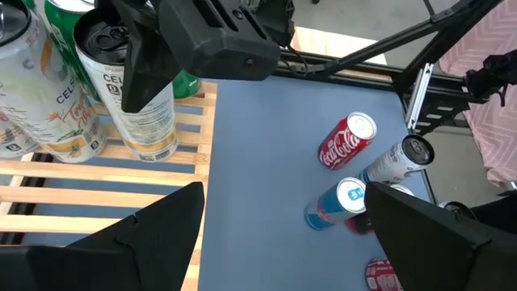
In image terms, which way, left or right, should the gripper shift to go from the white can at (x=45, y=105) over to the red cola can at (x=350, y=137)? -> Right.
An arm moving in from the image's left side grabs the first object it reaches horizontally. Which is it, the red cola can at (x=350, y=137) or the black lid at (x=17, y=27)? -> The black lid.
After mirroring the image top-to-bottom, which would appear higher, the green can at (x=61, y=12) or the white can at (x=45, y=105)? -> The white can.
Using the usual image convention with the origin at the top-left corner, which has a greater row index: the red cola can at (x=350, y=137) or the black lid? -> The red cola can.
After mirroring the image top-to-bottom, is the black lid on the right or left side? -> Left.
